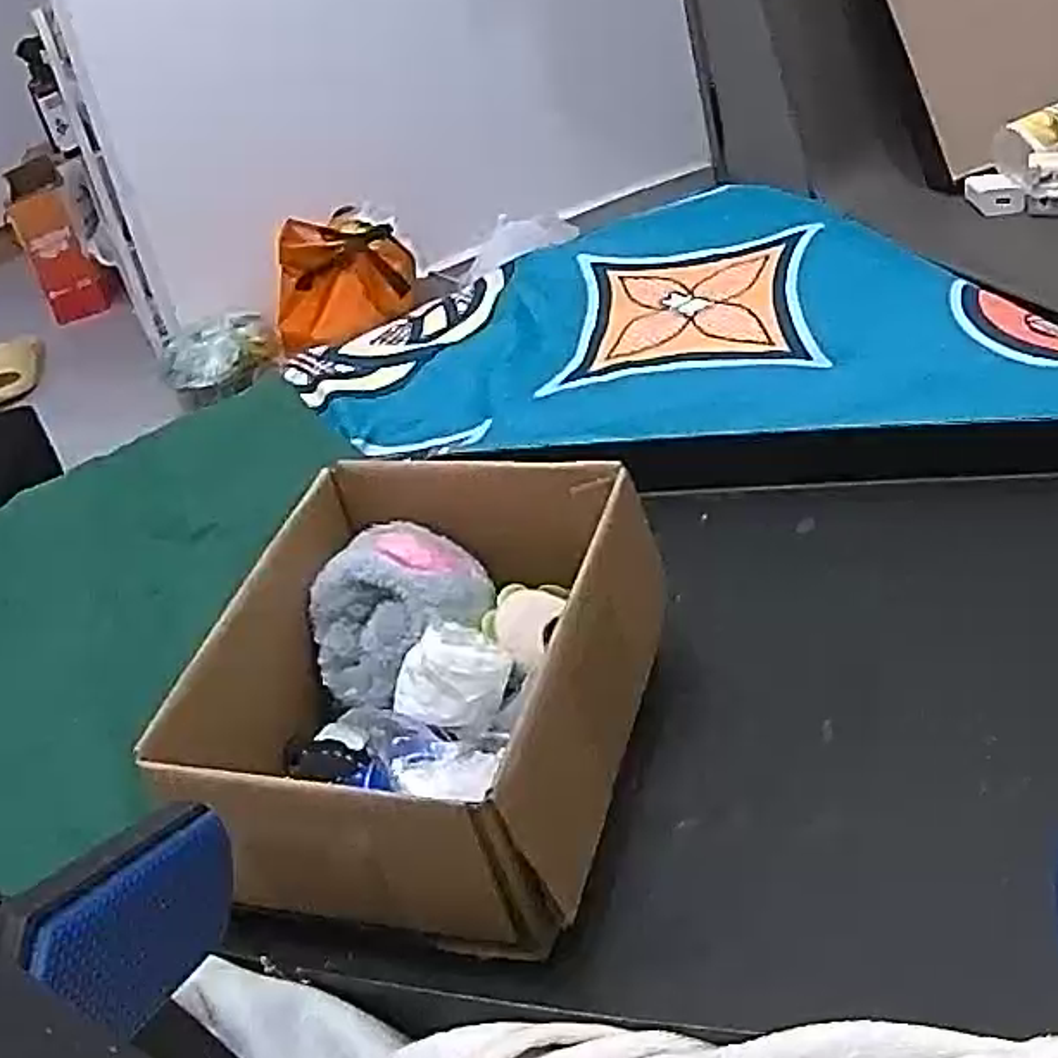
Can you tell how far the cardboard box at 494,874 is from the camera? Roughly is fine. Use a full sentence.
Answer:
Looking through the camera, the cardboard box at 494,874 is about 43 centimetres away.
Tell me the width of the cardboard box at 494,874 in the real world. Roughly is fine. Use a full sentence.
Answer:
To fit around the cardboard box at 494,874, the fingers should spread 18 centimetres.
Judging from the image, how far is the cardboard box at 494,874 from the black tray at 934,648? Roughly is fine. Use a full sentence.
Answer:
The segment joining the cardboard box at 494,874 and the black tray at 934,648 has a length of 23 centimetres.
